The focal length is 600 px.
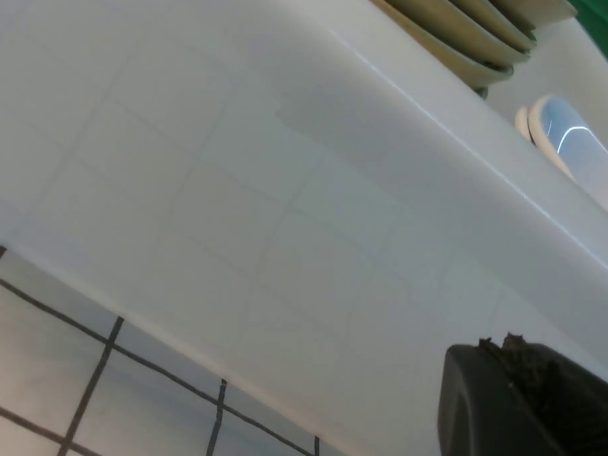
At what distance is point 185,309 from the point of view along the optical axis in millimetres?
204

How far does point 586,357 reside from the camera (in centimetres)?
16.6

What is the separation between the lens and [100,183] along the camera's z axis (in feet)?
0.563

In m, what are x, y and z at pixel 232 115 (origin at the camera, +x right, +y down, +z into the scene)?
(-0.017, -0.027, 0.142)

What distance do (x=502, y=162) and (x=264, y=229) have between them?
0.209 feet

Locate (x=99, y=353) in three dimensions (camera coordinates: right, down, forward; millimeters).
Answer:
(-74, 45, 213)

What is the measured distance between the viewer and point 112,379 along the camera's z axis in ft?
0.693

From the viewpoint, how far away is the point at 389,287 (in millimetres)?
169

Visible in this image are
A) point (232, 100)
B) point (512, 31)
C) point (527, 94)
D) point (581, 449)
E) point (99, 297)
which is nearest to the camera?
point (581, 449)

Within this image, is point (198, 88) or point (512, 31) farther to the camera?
point (512, 31)

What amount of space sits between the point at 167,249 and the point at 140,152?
37 mm

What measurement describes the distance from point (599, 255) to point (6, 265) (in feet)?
0.603

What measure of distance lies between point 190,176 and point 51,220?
61 mm

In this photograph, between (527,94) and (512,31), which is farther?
(527,94)

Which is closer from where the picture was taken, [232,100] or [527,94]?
[232,100]

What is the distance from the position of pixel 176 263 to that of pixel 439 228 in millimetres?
84

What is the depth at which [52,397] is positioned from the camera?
0.637ft

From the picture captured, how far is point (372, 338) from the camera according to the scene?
187mm

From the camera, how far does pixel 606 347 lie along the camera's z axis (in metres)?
0.162

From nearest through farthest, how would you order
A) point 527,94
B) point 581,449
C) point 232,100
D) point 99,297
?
1. point 581,449
2. point 232,100
3. point 99,297
4. point 527,94

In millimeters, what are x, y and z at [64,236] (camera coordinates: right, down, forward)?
(-79, 3, 194)

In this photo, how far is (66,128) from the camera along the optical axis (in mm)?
160

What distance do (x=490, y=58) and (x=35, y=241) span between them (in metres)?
0.233
